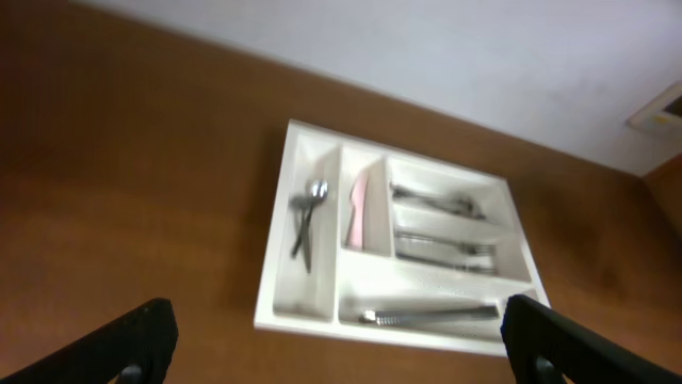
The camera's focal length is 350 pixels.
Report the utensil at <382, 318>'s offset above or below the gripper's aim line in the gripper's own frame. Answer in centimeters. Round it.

28 cm down

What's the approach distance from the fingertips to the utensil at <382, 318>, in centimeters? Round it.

27 cm

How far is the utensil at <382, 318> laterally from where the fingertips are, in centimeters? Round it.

5 cm to the right

